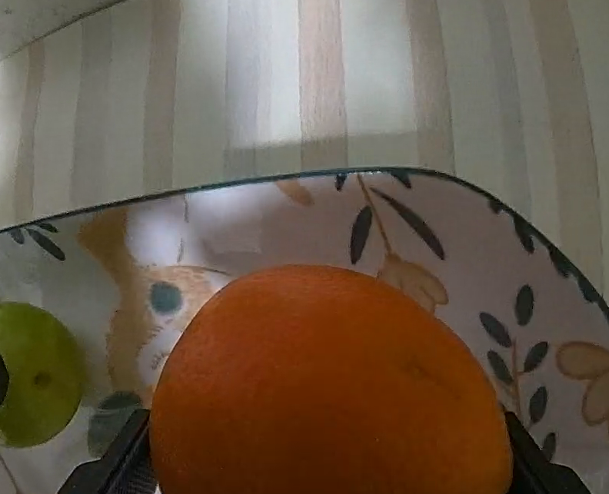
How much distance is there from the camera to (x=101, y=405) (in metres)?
0.169

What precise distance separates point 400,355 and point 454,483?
2.5 cm

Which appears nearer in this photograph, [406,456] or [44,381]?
[406,456]

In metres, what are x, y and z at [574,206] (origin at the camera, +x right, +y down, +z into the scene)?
(0.083, -0.014, 0.131)

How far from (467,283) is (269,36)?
111 millimetres

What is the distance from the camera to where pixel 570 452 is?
109mm

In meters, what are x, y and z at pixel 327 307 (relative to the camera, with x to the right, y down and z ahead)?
(0.004, 0.011, 0.088)

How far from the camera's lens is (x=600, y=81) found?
12.9 centimetres

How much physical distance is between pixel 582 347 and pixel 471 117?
78 millimetres

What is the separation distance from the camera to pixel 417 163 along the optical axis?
0.146 meters

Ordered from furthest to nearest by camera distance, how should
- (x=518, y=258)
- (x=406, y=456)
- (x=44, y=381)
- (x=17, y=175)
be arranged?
(x=17, y=175), (x=44, y=381), (x=518, y=258), (x=406, y=456)

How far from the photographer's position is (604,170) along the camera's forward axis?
12.8 cm

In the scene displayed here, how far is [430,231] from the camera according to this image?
0.409 ft

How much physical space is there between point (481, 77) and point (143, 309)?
140mm

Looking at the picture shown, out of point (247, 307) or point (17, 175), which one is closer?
point (247, 307)

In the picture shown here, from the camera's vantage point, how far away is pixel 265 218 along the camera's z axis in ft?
0.448

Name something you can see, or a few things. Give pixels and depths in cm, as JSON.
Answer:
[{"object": "large orange", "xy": [331, 441], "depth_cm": 7.4}]

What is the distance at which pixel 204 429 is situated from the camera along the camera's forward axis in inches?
3.22
